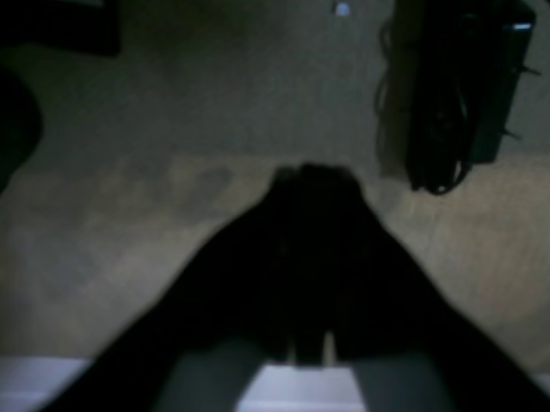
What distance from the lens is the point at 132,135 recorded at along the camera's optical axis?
0.69m

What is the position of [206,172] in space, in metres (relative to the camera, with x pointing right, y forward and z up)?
(-0.103, 0.721, 0.050)

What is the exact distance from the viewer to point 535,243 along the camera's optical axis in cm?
77.3

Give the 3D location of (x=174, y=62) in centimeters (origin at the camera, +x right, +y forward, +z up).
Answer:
(-12.7, 61.3, 18.2)

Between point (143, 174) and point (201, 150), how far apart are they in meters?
0.11

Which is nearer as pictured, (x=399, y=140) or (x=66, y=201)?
(x=399, y=140)

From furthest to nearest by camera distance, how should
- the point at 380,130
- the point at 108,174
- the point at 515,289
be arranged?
the point at 515,289 > the point at 108,174 > the point at 380,130

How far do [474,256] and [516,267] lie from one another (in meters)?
0.08

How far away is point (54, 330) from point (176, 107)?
2.090ft

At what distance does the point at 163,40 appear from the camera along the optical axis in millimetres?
596

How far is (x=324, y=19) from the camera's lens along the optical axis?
1.822ft

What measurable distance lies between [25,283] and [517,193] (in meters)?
0.90

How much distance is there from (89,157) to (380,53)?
1.471 ft

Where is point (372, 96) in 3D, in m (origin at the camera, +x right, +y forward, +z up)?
(0.128, 0.612, 0.143)

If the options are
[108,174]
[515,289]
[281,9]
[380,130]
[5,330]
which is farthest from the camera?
[5,330]

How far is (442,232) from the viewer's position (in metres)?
0.78

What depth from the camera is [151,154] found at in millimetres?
709

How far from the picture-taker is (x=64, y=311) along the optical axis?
3.186 ft

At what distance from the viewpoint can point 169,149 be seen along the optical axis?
702 mm

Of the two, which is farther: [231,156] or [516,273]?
[516,273]

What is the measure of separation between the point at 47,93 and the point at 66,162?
0.374 ft

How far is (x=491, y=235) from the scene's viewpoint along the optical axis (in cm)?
77.1

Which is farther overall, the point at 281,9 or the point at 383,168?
the point at 383,168
